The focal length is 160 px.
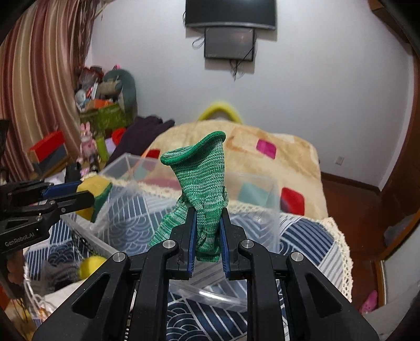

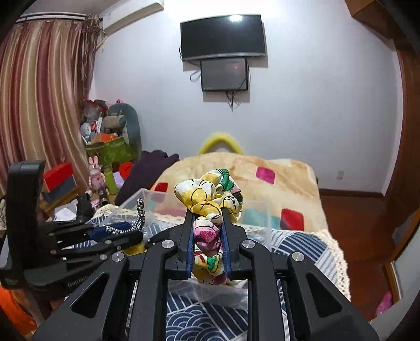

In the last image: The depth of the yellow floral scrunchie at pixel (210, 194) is 115 millimetres.
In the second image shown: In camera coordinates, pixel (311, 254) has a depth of 191 millimetres.
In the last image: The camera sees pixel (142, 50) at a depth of 1247 millimetres.
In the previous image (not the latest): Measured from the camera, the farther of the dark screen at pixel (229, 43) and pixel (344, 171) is pixel (344, 171).
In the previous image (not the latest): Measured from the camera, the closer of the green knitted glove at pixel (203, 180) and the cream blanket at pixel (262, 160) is the green knitted glove.
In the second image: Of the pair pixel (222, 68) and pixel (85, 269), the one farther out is pixel (222, 68).
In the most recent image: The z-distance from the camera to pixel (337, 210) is 1176 millimetres.
